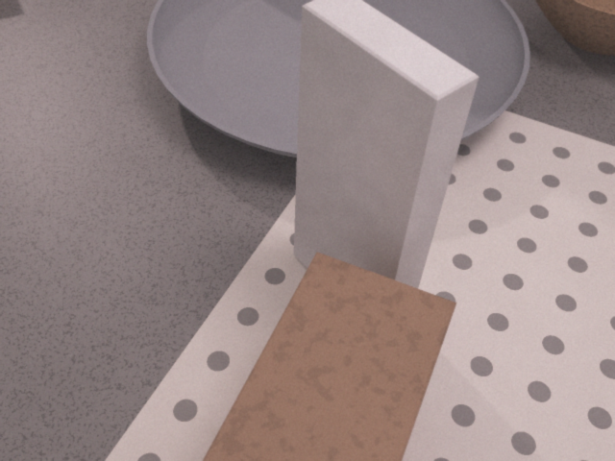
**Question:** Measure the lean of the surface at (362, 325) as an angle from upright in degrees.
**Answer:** 90

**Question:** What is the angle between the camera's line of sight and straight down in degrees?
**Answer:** 40

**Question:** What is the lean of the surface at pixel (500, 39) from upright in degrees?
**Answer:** 57

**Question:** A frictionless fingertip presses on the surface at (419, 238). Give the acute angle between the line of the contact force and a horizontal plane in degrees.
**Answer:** 0

